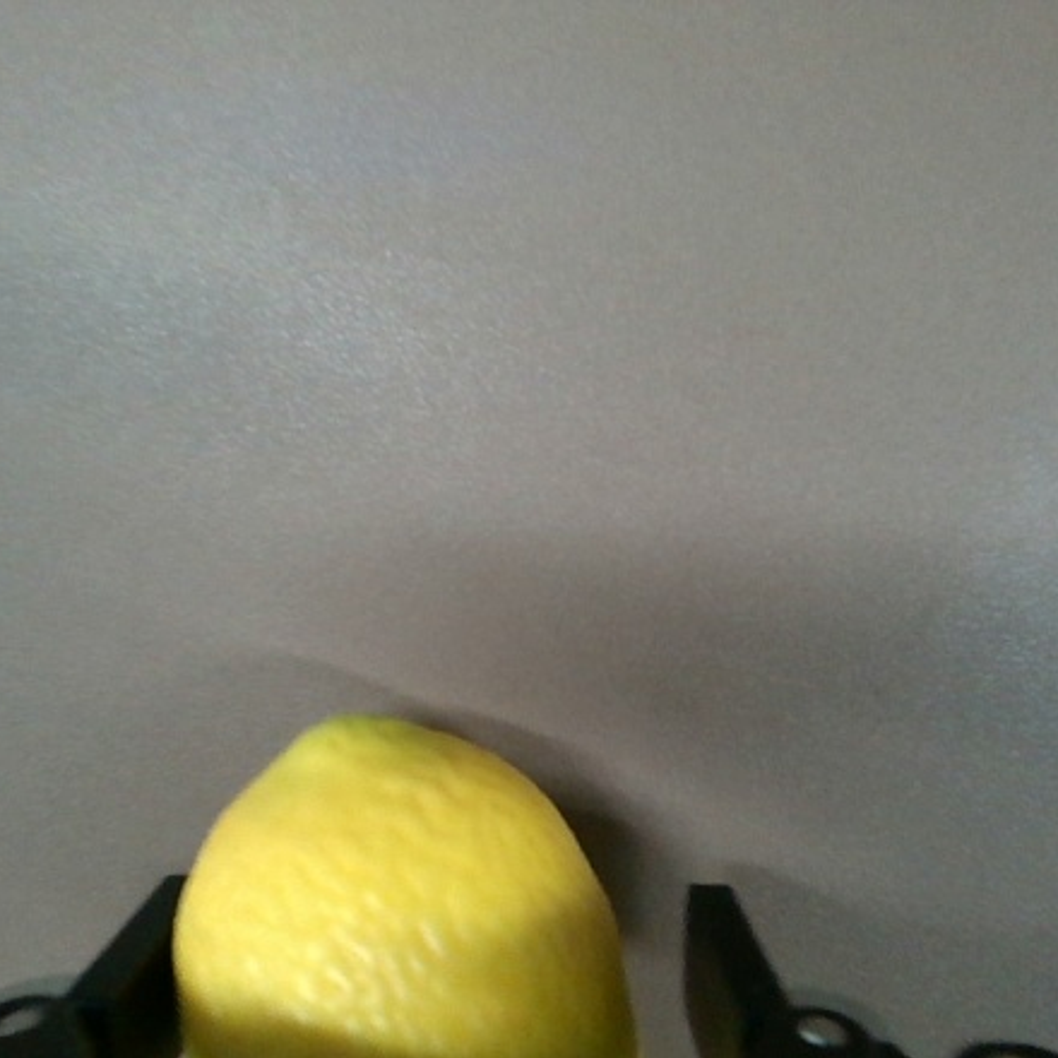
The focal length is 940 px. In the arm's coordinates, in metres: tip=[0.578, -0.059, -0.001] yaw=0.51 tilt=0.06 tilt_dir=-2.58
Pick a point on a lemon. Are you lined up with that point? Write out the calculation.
Lemon: at (409, 950)
Where the gripper would land: (449, 939)
Offset right in the image ≈ 0.002 m
Offset up in the image ≈ 0.023 m
Image right, in the arm's axes = (cos(yaw), sin(yaw)) = (cos(0.51), sin(0.51)) = (0.873, 0.488)
Image up, in the arm's axes = (-sin(yaw), cos(yaw)) = (-0.488, 0.873)
Move = offset right × image right + offset up × image up = 0.002 × (0.873, 0.488) + 0.023 × (-0.488, 0.873) = (-0.009, 0.021) m
New position = tip + move = (0.578, -0.059) + (-0.009, 0.021) = (0.569, -0.038) m
Length of the move = √((-0.009)² + 0.021²) = 0.023 m
Lined up (within 0.02 m)? 0.023 ≥ 0.02, so no
